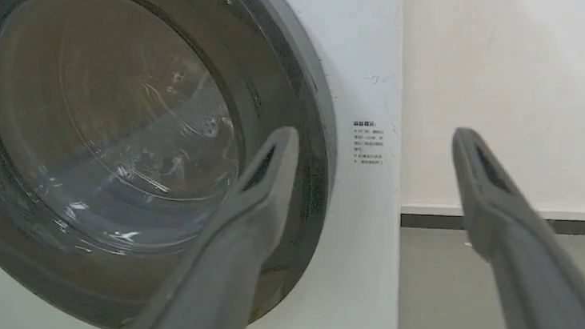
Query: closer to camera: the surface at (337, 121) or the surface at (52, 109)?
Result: surface at (337, 121)
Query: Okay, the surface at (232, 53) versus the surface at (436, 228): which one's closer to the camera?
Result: surface at (232, 53)
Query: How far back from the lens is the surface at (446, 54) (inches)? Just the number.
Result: 31.8
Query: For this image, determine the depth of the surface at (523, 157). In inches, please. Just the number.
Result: 33.6
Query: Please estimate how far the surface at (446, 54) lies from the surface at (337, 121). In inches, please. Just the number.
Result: 21.8
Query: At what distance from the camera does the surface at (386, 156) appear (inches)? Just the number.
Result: 15.2
